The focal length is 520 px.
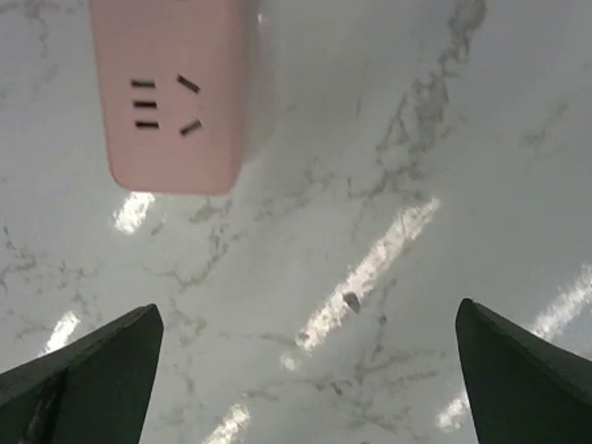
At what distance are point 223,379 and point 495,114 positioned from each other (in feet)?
0.540

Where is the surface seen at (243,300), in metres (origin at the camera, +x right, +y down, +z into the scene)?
(-0.023, 0.034, 0.225)

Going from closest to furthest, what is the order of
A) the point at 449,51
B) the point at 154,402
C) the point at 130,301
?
the point at 449,51
the point at 130,301
the point at 154,402

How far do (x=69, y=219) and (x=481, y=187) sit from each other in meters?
0.166

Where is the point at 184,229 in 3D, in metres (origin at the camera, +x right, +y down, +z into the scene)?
(-0.045, 0.003, 0.214)

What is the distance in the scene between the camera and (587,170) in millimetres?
195

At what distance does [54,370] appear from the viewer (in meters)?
0.096

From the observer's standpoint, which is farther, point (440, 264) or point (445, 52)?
point (440, 264)

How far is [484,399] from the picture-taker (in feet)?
0.405

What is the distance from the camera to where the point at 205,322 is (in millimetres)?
231

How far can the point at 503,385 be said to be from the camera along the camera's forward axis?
110 millimetres

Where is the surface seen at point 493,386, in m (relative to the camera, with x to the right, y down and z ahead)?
(0.046, 0.038, 0.117)

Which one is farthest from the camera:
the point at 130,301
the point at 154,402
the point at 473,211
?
the point at 154,402

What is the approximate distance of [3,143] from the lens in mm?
206

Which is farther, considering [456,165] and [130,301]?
[130,301]

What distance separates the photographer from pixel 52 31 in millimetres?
189

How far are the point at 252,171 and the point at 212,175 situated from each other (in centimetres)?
2.9

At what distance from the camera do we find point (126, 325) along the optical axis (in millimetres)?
125

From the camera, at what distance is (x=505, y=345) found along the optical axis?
110 millimetres

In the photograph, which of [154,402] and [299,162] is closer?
[299,162]

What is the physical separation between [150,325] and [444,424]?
0.548ft

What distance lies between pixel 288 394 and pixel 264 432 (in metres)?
0.028

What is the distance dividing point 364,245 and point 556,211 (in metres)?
0.077
